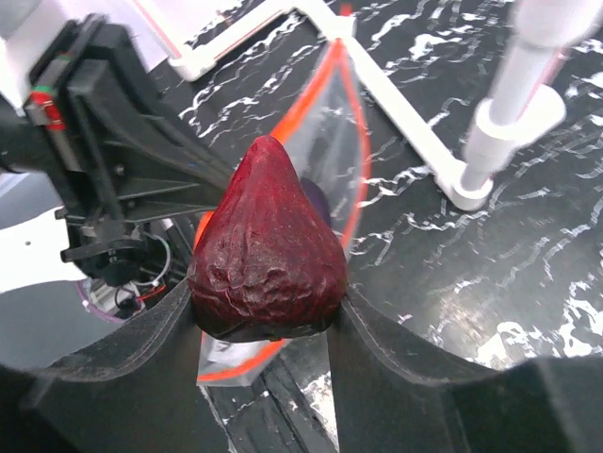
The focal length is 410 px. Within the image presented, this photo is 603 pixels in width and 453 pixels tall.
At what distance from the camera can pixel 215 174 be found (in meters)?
0.240

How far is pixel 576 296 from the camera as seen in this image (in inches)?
15.71

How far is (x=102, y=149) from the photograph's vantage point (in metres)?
0.197

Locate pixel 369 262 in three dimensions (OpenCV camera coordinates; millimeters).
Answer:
(74, 40, 452)

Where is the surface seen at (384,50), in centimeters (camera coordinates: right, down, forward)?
(10.4, -22.2, 52.4)

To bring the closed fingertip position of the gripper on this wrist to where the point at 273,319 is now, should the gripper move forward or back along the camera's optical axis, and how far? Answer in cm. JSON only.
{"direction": "back", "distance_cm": 3.6}

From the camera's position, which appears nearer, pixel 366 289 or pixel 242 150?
pixel 366 289

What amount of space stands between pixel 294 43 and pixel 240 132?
0.145m

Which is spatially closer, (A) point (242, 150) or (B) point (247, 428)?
(B) point (247, 428)

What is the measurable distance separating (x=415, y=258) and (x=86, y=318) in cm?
42.0

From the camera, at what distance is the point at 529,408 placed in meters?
0.038

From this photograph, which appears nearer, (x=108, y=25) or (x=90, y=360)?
(x=90, y=360)

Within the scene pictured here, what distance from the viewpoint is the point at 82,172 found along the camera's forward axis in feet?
0.695

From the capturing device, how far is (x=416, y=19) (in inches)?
20.72

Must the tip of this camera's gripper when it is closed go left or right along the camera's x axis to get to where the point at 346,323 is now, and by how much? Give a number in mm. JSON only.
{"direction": "right", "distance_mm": 24}

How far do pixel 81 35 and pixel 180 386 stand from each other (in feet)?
0.583

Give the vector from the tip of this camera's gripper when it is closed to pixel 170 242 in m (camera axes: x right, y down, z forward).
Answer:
(-0.157, -0.001, 0.367)

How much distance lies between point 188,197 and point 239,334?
14.8cm

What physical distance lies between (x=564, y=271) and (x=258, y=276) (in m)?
0.398

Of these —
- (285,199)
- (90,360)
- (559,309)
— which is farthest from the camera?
(559,309)

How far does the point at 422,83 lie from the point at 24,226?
1.525 feet

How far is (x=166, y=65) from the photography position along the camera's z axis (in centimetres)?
60.7

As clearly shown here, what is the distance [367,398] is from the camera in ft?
0.268

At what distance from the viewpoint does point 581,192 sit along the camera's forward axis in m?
0.425

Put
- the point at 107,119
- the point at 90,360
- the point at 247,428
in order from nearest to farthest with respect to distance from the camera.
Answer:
the point at 90,360 < the point at 107,119 < the point at 247,428

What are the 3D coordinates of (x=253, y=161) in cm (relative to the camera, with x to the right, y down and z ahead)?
(-1.5, -2.0, 12.4)

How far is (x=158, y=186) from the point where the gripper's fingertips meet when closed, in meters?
0.113
